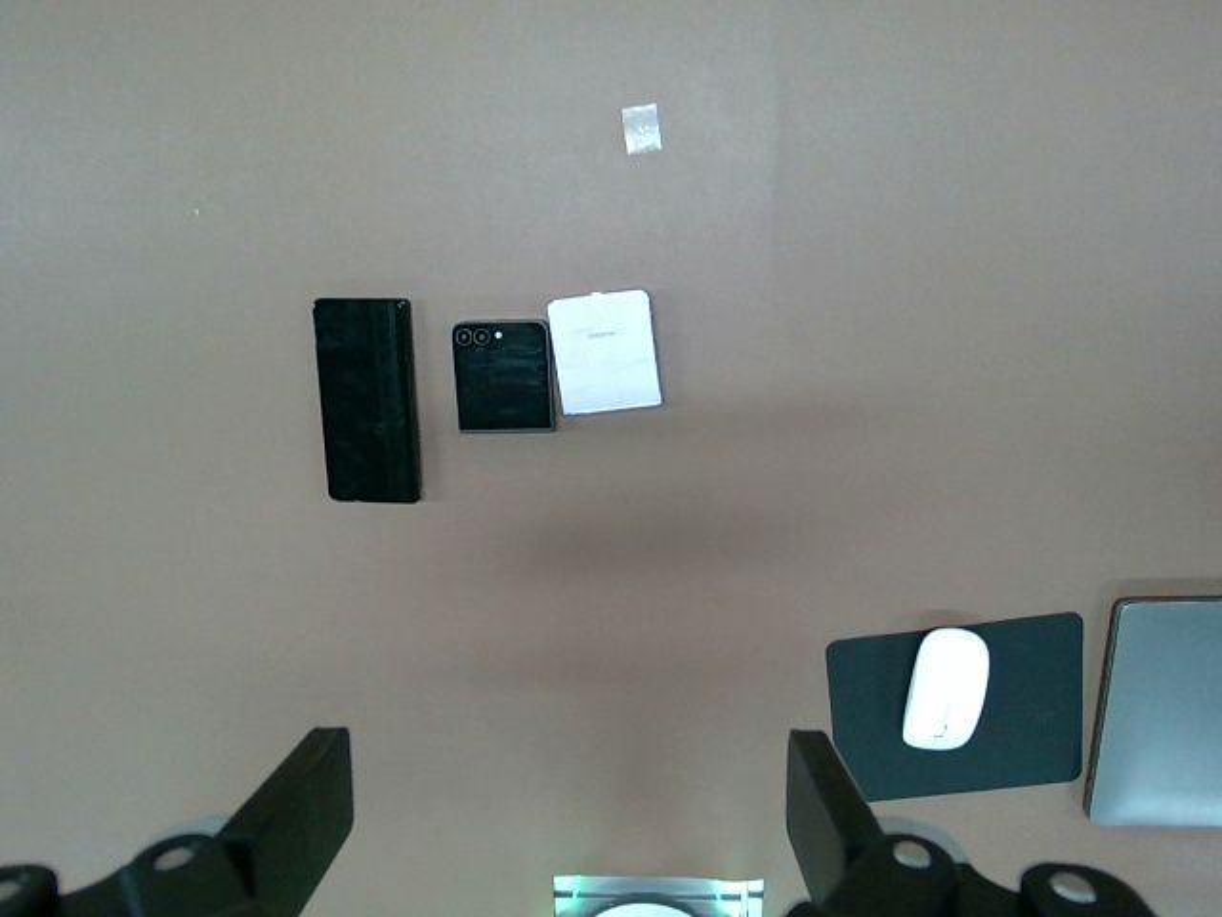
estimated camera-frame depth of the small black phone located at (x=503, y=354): 21.5 inches
